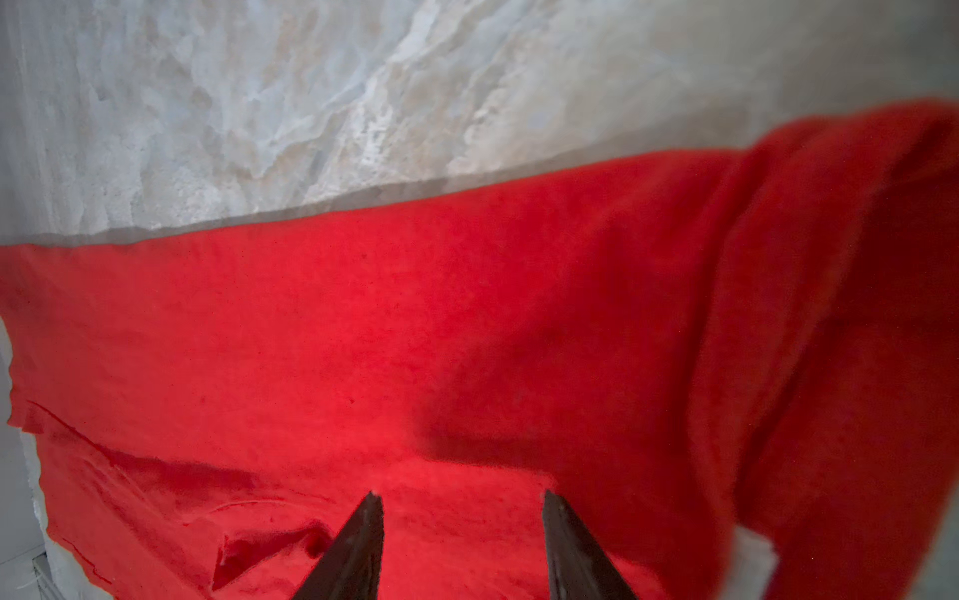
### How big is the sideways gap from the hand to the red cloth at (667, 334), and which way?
52 mm to the right

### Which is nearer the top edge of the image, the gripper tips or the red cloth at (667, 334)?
the red cloth at (667, 334)

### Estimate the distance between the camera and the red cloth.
~83 mm

